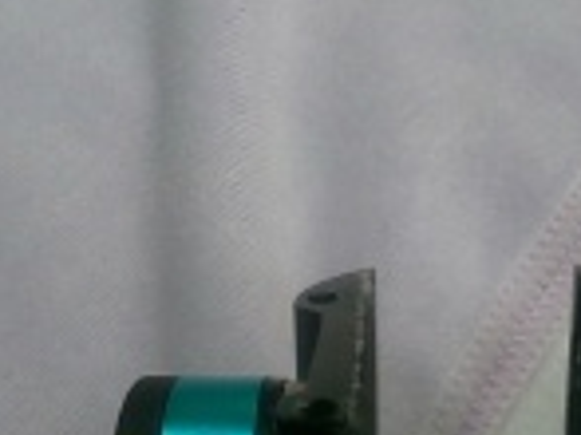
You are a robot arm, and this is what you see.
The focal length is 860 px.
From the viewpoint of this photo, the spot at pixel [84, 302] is 147 millimeters away.
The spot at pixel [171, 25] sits 189 millimeters from the camera.
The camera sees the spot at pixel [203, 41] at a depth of 185 millimeters.
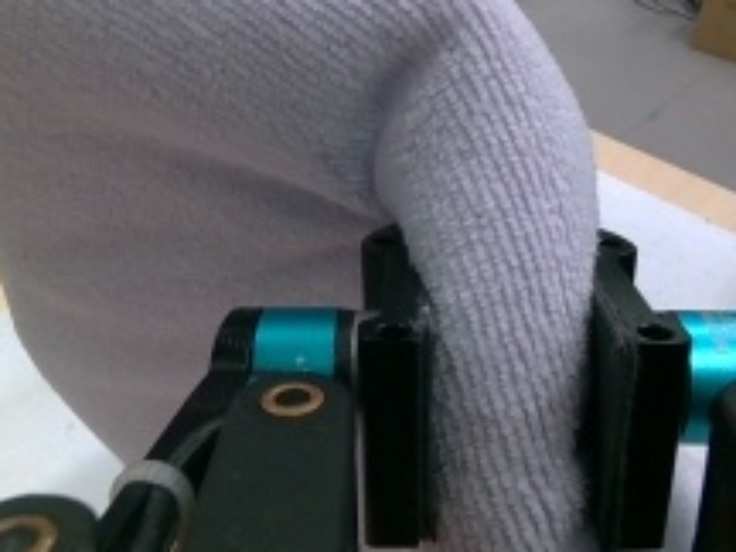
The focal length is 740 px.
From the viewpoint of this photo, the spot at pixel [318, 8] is 85 millimeters away.
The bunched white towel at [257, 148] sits 93 millimeters from the camera.
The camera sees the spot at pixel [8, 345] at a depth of 385 millimeters.
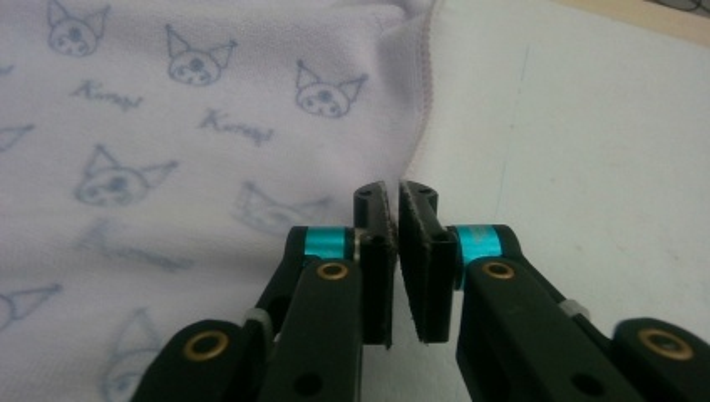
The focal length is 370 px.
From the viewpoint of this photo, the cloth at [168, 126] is 123 millimeters away.
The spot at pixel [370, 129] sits 128 millimeters from the camera.
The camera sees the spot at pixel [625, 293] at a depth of 115 millimeters.
